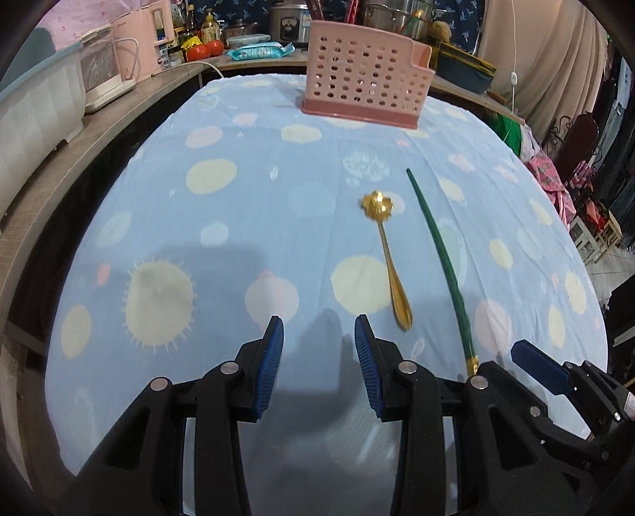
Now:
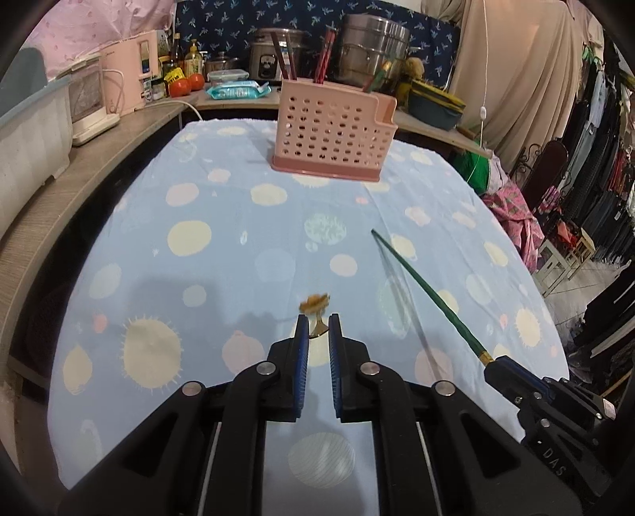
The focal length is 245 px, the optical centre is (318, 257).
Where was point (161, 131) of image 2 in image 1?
[180, 90]
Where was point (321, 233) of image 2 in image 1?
[362, 169]
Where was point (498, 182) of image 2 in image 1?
[530, 151]
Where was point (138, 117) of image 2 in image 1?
[156, 80]
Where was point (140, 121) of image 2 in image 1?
[158, 82]
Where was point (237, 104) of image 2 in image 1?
[260, 63]
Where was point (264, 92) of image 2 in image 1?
[288, 51]
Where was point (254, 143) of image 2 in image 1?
[282, 92]
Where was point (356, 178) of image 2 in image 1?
[394, 123]
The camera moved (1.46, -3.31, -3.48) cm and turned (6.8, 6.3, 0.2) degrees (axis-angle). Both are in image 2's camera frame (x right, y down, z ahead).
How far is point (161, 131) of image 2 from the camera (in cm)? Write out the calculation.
Same point in image 1: (180, 90)
Lens distortion: too large to triangulate
Depth by eye: about 42.0 cm
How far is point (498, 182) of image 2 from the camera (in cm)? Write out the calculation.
Same point in image 1: (530, 151)
Lens distortion: too large to triangulate
Depth by eye: about 87.1 cm
